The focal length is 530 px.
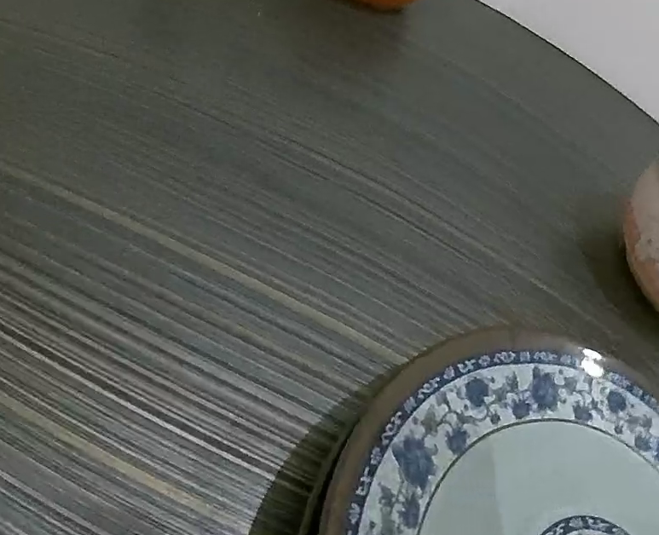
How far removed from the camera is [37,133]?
0.639 feet

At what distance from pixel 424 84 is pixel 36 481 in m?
0.277

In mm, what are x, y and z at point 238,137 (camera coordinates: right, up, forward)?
(-39, 57, 222)

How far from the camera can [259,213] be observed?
200 mm

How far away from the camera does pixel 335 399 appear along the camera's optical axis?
165 mm

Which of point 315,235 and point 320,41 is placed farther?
point 320,41

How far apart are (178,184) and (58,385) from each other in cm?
9.0

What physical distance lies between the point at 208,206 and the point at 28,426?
101mm

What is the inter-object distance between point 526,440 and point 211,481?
0.097 meters

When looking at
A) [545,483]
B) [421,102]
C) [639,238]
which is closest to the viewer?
[545,483]

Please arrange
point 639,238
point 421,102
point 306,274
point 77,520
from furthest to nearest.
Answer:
point 421,102 → point 639,238 → point 306,274 → point 77,520

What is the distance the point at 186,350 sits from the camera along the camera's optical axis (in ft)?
0.524

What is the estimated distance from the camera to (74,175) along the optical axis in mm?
187

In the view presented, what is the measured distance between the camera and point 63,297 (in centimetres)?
15.7

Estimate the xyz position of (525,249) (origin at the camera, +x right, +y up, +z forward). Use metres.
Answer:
(0.092, 0.012, 0.239)

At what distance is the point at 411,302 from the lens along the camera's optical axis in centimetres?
19.7

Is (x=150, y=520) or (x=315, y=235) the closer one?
(x=150, y=520)

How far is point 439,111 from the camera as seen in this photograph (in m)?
0.285

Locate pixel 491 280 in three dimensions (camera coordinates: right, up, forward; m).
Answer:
(0.069, -0.004, 0.219)

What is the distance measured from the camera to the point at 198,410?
0.490 feet

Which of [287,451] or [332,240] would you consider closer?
[287,451]

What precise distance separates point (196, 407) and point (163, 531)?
38 mm

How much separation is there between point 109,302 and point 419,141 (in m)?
0.168
